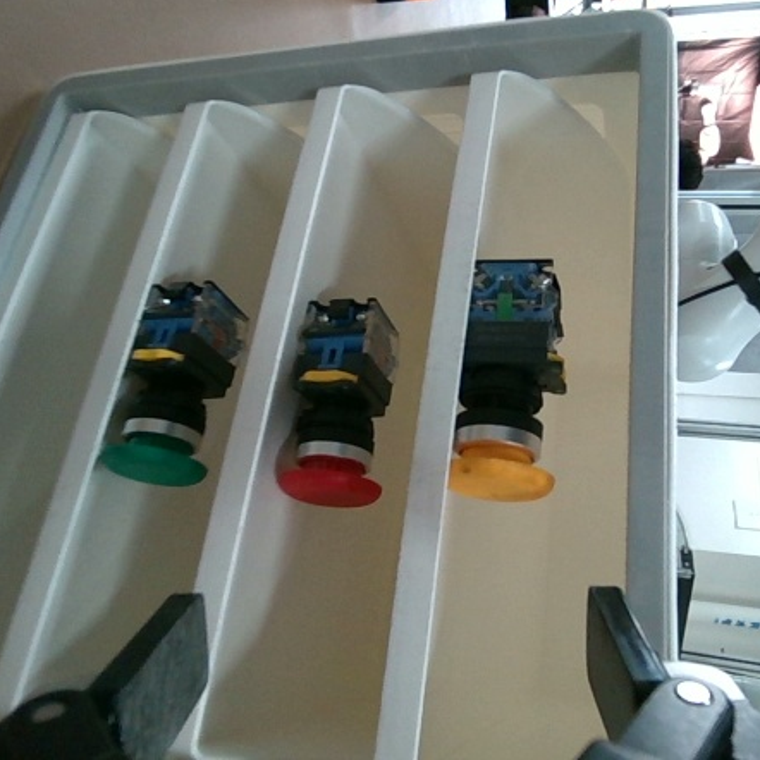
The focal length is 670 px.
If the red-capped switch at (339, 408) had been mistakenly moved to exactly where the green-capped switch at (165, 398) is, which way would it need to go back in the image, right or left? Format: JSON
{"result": "right"}
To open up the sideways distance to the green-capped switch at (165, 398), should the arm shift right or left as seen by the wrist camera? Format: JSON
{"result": "right"}
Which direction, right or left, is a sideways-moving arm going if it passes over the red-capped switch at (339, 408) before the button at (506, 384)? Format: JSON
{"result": "right"}
